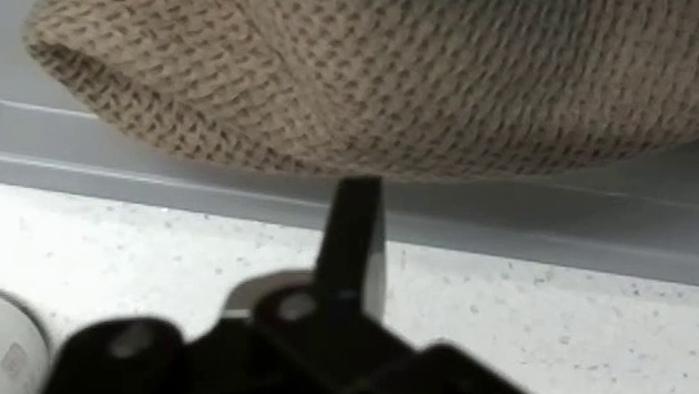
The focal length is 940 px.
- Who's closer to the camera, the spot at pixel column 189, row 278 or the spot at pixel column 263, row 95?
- the spot at pixel column 263, row 95
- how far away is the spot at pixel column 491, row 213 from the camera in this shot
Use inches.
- 11.6 in
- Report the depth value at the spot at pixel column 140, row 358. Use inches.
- 4.3 in
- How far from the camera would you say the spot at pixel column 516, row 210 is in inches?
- 11.6 in
